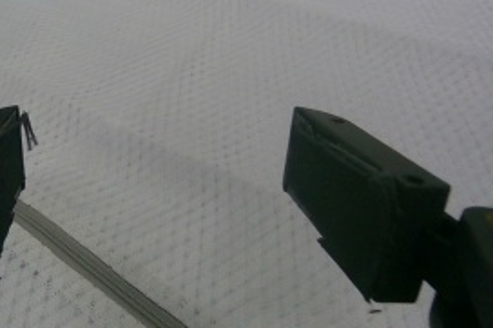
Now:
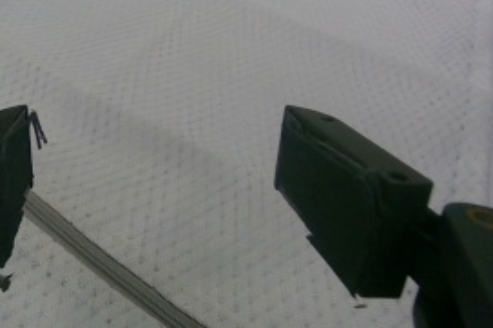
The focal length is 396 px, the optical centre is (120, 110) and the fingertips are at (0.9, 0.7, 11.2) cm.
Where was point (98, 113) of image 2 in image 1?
[131, 146]
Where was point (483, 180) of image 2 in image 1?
out of view
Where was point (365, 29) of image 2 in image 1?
[422, 15]
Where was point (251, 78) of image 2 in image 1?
[290, 89]
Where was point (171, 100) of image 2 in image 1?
[205, 124]
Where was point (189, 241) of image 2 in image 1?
[229, 280]
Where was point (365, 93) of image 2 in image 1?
[424, 91]
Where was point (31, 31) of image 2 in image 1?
[62, 65]
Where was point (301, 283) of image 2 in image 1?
[337, 312]
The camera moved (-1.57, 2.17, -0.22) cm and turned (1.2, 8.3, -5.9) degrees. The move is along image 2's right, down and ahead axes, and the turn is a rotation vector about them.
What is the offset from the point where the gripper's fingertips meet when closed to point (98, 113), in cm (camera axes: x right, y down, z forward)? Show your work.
Same point in image 1: (131, 146)
Lens distortion: small
With the camera's turn undone = (131, 146) rotated by (-1.2, -8.3, 5.9) degrees = (69, 153)
Disparity in y = 153 - 113 = 40 px
Pixels from centre = 153 - 110 = 43 px
Depth = (focal length × move down - pixels from centre × move ahead) / disparity = (396 × 2.17 - 43 × (-0.22)) / 40 = (859.32 - (-9.46)) / 40 = 868.78 / 40 = 21.7 cm
Right of the camera = (x - centre x) × depth / focal length = (98 - 120) × 21.7 / 396 = -1.2 cm
Down from the camera = (y - centre y) × depth / focal length = (113 - 110) × 21.7 / 396 = 0.2 cm
Offset = (right, down, depth) - fingertips = (-1.2, 0.2, 21.7) - (0.9, 0.7, 11.2) = (-2.1, -0.5, 10.5) cm
Between the fingers? no
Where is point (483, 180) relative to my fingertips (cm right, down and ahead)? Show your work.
Same point in image 1: out of view, so can't triangulate
Estimated depth ≈ 21.0 cm
Right of the camera ≈ 19.4 cm
Down from the camera ≈ 3.8 cm
Offset = (right, down, depth) - fingertips = (19.4, 3.8, 21.0) - (0.9, 0.7, 11.2) = (18.5, 3.1, 9.8) cm
Between the fingers? no
